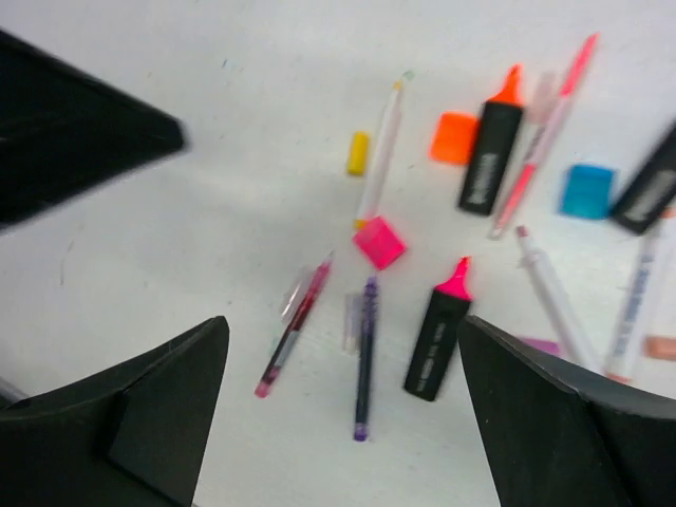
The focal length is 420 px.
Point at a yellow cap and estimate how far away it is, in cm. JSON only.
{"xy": [357, 157], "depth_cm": 30.4}
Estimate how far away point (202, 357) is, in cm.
12.5
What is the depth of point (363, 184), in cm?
30.8
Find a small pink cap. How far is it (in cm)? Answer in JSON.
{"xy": [381, 245], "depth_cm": 28.9}
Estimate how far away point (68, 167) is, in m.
0.137
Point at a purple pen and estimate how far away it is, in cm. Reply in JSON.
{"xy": [370, 306], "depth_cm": 29.4}
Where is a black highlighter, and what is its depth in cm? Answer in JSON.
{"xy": [503, 110], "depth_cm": 26.8}
